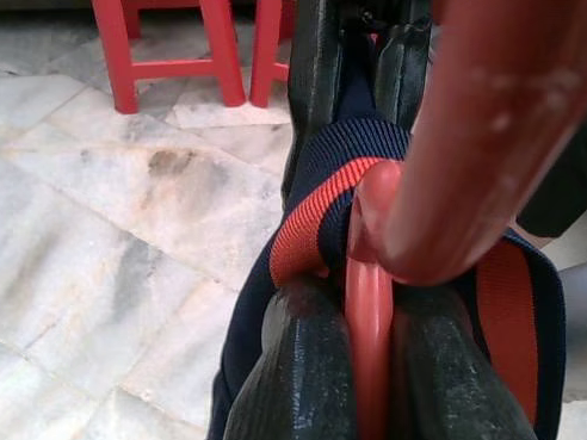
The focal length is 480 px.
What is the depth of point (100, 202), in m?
1.099
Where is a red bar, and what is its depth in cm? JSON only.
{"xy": [155, 69], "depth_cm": 120.5}
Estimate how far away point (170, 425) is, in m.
0.856
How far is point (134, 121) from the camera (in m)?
1.251
